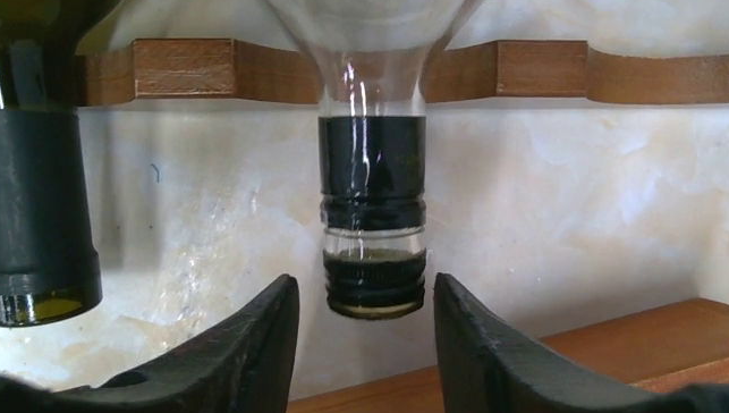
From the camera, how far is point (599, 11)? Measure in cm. around 17.4 centimeters
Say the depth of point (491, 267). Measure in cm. around 17.8 centimeters
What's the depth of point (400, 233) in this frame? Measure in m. around 0.115 meters
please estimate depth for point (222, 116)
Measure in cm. around 17.1 centimeters
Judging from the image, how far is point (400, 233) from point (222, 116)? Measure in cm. around 8.8 centimeters
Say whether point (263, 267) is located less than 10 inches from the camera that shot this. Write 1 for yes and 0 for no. 1
